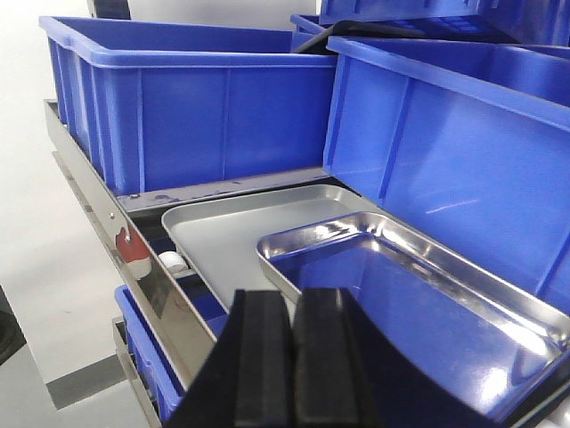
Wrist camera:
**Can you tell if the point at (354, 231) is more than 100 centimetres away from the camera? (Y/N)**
N

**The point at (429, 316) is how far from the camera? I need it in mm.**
about 391 millimetres

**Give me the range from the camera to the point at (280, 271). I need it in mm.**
about 433 millimetres

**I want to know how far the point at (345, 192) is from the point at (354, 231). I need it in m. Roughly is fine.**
about 0.06 metres

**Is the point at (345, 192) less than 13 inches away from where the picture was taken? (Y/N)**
N

